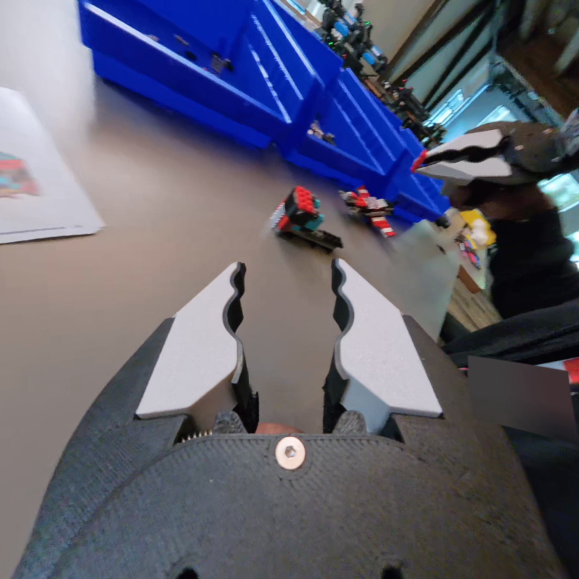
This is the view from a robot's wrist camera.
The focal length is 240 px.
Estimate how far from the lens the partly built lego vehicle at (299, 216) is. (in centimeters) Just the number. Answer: 23.9
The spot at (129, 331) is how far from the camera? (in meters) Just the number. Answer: 0.137
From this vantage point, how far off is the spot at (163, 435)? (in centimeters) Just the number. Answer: 5.7
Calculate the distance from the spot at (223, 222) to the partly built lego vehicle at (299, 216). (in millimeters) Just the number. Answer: 73
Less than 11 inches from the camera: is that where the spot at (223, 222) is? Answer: Yes.
